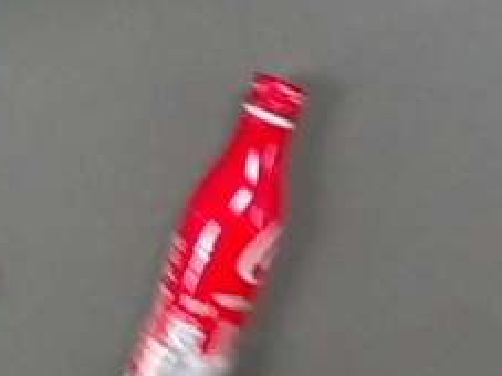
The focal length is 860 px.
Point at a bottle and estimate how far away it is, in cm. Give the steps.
Location: (220, 251)
Endpoints: (174, 232), (268, 264)
Size in pixels = √((268 − 174)² + (264 − 232)²) = 99 px
True size ≈ 5.2 cm
Depth = focal length × true size / size in pixels = 860 × 5.2 / 99 = 45.2 cm
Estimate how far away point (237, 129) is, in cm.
43.9
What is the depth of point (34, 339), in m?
0.488
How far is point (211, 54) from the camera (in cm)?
46.0
